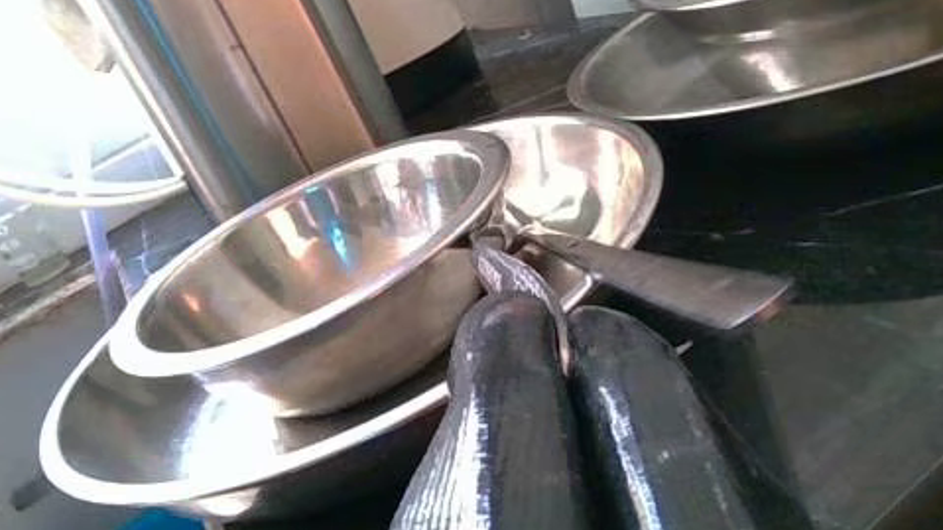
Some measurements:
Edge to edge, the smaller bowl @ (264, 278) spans 0.09 m.
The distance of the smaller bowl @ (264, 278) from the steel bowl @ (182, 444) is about 0.05 m.
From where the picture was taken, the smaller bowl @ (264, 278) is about 0.25 m away.
